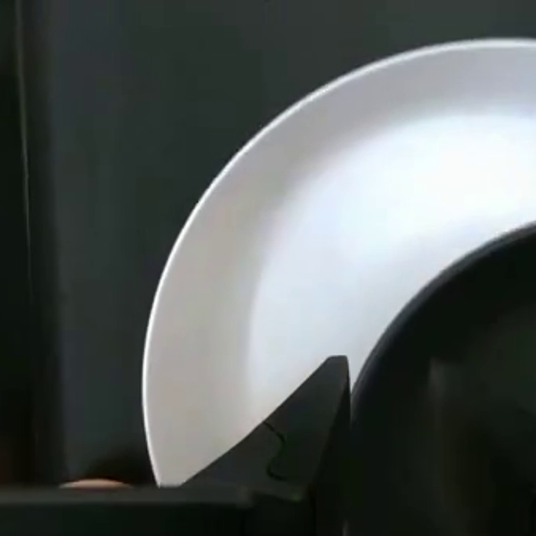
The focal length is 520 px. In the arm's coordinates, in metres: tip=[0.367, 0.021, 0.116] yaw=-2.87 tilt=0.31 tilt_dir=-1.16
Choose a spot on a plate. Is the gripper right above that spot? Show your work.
Plate: at (305, 222)
Going straight down, the gripper lands at: (383, 345)
Error right in the picture ≈ -0.032 m
Error up in the picture ≈ 0.043 m
Picture right, in the arm's axes = (cos(yaw), sin(yaw)) = (cos(-2.87), sin(-2.87)) = (-0.963, -0.268)
Picture up, in the arm's axes = (-sin(yaw), cos(yaw)) = (0.268, -0.963)
Move = error right × picture right + error up × picture up = -0.032 × (-0.963, -0.268) + 0.043 × (0.268, -0.963) = (0.042, -0.033) m
Goal = tip + move = (0.367, 0.021) + (0.042, -0.033) = (0.409, -0.012) m
Distance to move = √(0.042² + (-0.033)²) = 0.053 m
Lined up (within 0.02 m)? 0.053 ≥ 0.02, so no
